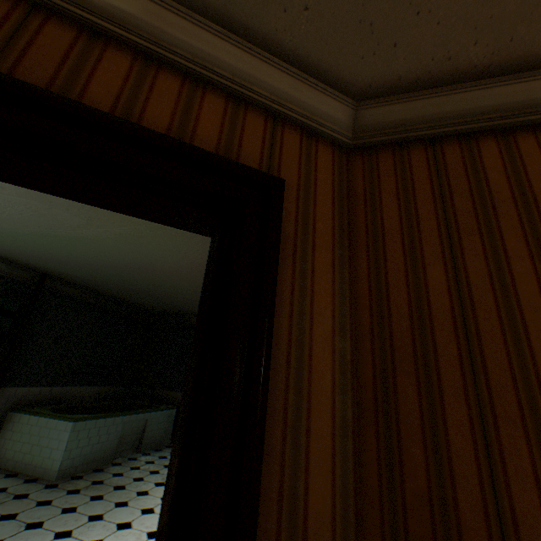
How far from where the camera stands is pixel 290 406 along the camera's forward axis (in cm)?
97

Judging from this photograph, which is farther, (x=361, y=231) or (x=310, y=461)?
(x=361, y=231)

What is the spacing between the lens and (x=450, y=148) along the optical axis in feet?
4.62

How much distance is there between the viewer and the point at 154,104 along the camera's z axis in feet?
3.70

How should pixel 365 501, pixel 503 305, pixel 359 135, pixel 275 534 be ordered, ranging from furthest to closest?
1. pixel 359 135
2. pixel 503 305
3. pixel 365 501
4. pixel 275 534

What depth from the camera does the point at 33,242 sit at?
3.84 m

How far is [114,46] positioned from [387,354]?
5.63ft

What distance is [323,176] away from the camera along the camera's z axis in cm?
141

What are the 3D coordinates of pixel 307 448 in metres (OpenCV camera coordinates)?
(0.13, 0.62, 0.95)

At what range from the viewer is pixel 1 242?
3938 millimetres

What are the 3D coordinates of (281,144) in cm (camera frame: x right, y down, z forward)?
(6, -63, 136)

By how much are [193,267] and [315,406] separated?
139 inches

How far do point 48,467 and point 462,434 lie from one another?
18.9ft

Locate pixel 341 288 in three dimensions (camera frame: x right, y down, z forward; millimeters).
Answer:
(326, 83, 1233)

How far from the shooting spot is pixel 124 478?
4.40 m

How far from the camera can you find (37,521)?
3.02 m

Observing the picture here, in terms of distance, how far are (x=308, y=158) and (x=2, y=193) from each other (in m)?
3.20

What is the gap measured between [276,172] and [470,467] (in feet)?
4.48

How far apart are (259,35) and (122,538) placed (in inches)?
178

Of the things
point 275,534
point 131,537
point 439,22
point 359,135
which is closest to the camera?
point 275,534

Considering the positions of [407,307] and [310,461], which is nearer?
[310,461]

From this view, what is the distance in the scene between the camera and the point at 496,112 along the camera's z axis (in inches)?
53.6

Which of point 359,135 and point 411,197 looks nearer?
point 411,197
